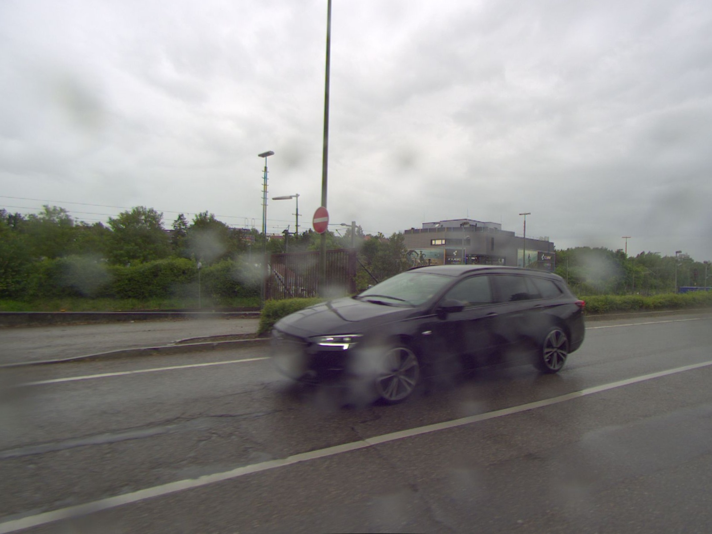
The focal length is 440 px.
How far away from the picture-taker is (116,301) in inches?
1771

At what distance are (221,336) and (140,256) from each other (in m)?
47.5

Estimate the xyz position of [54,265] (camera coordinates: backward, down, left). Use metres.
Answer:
(-42.69, -0.16, 28.18)

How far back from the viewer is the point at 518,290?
6278mm

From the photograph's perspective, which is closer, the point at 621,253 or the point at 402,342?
the point at 402,342

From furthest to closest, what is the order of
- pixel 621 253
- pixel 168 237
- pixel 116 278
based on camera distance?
1. pixel 168 237
2. pixel 621 253
3. pixel 116 278

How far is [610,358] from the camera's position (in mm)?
7021

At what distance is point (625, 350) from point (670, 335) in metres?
2.53

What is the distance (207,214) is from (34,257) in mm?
18919

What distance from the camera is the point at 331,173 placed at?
9916 millimetres

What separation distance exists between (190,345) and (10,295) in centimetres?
4418

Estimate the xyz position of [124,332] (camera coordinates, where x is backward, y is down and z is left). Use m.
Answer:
(-9.42, 1.31, 4.81)

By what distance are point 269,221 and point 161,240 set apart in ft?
160

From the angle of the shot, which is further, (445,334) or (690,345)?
(690,345)

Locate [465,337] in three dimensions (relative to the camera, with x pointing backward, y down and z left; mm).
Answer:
(-5314, 828, -1350)

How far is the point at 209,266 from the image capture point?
50256mm

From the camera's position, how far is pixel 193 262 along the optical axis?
50.2 meters

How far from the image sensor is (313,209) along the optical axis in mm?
10222

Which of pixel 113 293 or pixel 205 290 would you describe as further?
pixel 205 290

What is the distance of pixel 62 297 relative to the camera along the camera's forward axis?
42.9m

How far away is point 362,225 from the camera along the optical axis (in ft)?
32.7

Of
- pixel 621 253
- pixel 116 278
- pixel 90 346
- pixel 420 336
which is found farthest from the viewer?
pixel 621 253

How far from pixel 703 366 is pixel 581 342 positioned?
75.7 inches
